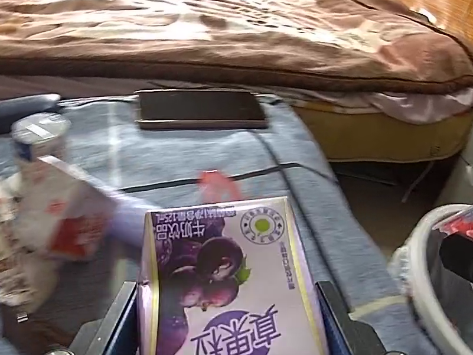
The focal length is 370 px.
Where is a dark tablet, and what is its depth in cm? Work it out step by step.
Position in the image: (199, 110)
Edge pixels: (138, 110), (263, 108)
Size in the image = sqrt((263 - 138)^2 + (110 - 108)^2) = 125 px
True size ≈ 15.6 cm
Depth = focal length * true size / size in the image = 370 * 15.6 / 125 = 46.2 cm
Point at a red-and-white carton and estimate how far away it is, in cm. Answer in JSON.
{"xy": [64, 214], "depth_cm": 19.2}
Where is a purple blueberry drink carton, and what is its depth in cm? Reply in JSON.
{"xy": [230, 308], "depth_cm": 9.9}
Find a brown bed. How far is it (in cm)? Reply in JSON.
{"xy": [199, 37], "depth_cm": 91.4}
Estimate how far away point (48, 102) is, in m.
0.38
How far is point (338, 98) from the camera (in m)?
0.83
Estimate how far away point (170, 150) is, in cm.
36.7
